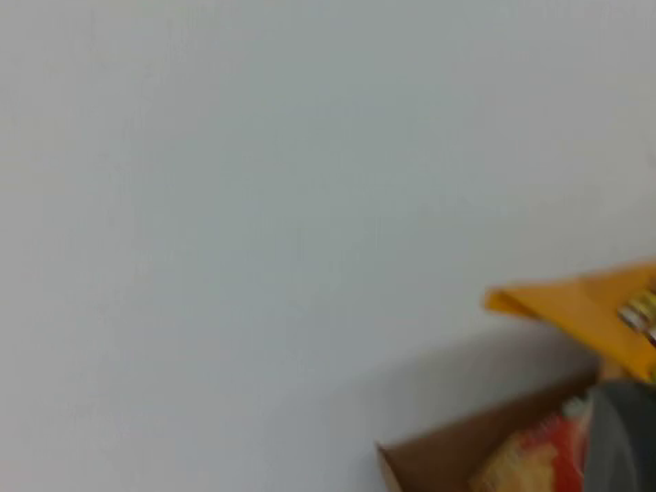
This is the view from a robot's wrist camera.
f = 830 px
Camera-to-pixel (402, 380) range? The camera is 50.9 cm from pixel (402, 380).
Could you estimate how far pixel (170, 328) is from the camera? I'd estimate 45.7 cm.
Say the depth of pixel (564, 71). I'd say 47.1 cm.
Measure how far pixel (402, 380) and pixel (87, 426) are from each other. Estimated: 18.4 cm.
